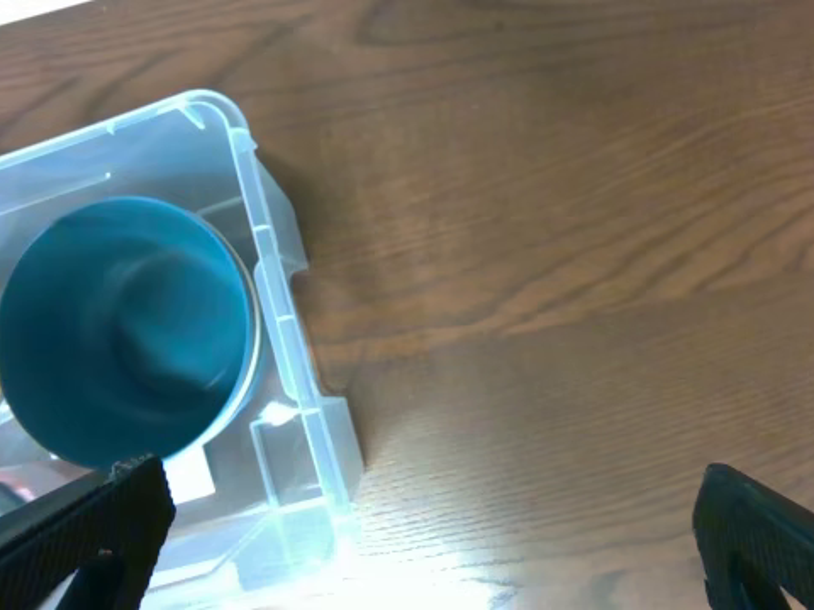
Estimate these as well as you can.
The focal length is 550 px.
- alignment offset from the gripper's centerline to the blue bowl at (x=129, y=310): 21.5 cm to the left, 9.9 cm down
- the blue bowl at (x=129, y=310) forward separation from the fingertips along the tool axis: 28.4 cm
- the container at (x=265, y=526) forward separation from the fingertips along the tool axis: 23.0 cm
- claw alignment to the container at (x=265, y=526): 12.0 cm to the left, 25.0 cm down
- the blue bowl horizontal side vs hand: Left
